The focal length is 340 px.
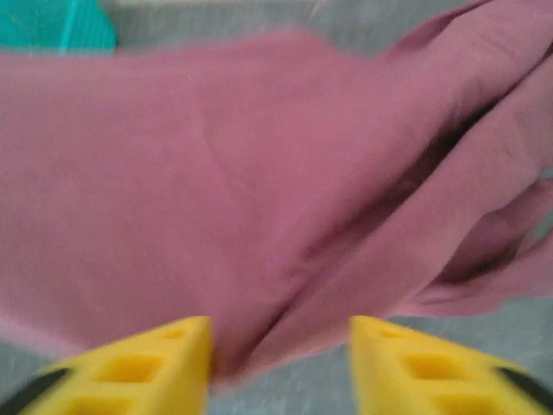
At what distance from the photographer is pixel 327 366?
0.326 metres

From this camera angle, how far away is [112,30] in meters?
0.552

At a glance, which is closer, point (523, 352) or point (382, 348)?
point (382, 348)

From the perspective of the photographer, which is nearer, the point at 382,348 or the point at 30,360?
the point at 382,348

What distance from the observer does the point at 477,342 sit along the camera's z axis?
0.294 meters

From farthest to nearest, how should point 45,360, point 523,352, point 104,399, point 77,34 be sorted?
1. point 77,34
2. point 45,360
3. point 523,352
4. point 104,399

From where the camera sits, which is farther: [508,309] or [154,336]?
[508,309]

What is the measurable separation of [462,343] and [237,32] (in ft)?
1.563

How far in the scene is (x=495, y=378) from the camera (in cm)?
6.1

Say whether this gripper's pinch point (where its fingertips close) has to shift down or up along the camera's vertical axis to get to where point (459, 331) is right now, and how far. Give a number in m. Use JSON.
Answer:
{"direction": "down", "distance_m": 0.079}

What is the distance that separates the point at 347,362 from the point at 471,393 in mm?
290

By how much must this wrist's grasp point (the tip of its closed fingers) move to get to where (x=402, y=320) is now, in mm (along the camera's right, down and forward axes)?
(115, 74, 224)

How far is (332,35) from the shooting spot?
435 mm

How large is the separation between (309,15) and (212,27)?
0.151 m

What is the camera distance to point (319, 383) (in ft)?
1.062

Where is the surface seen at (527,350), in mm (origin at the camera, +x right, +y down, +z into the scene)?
(208, 123, 282)

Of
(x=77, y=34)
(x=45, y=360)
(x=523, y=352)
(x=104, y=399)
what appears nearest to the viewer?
(x=104, y=399)

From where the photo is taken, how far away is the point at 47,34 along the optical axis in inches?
23.13

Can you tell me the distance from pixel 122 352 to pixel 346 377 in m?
0.296

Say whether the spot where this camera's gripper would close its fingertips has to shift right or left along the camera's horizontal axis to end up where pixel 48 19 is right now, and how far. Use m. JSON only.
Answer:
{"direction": "left", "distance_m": 0.388}

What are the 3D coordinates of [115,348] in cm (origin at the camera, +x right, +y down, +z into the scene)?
(-3.5, 3.1, 7.2)

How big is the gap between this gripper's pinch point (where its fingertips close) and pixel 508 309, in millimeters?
289

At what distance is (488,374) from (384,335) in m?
0.022

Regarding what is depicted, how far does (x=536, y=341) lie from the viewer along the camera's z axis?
28.1cm

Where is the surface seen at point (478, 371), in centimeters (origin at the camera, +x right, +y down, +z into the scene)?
(3.7, 3.1, 6.3)

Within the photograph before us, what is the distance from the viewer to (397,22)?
41.1 centimetres

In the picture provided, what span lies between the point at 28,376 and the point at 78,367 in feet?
1.649
